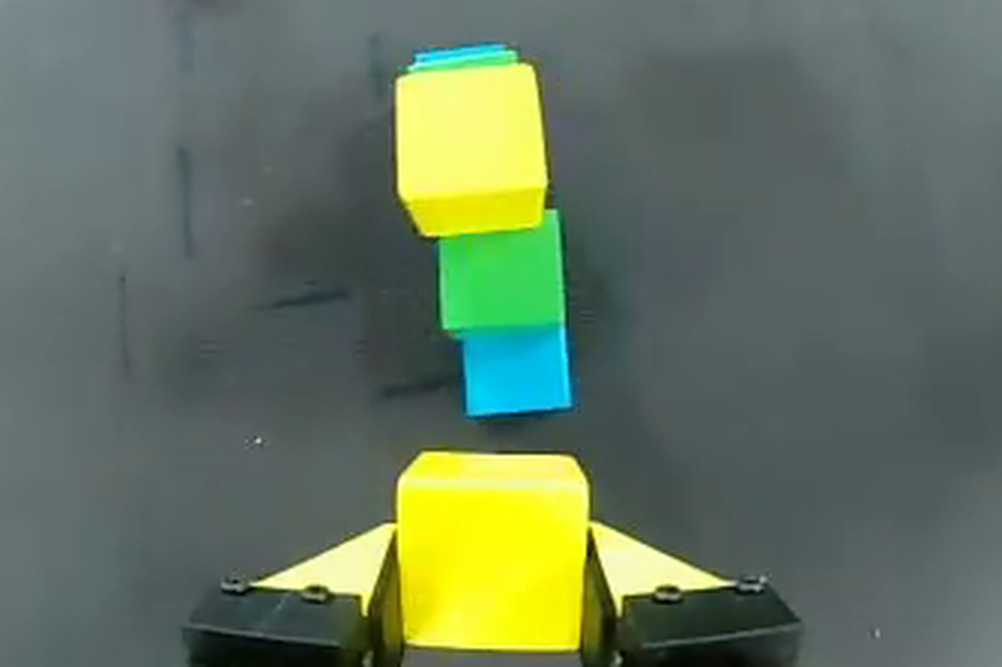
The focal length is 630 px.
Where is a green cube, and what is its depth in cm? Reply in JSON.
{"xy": [503, 279], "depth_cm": 15.5}
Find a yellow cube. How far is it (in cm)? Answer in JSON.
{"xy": [471, 145], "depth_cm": 13.0}
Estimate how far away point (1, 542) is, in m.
0.204
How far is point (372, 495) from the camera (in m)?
0.205
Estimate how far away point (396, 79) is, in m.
0.232
